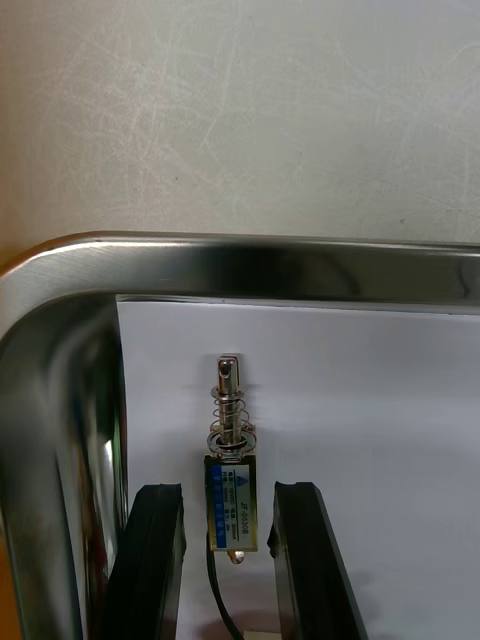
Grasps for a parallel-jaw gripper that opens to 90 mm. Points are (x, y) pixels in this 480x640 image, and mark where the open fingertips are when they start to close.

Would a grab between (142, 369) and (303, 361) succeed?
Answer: No

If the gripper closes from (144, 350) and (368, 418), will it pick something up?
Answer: No

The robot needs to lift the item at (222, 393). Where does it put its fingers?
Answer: [[168, 458], [290, 456]]

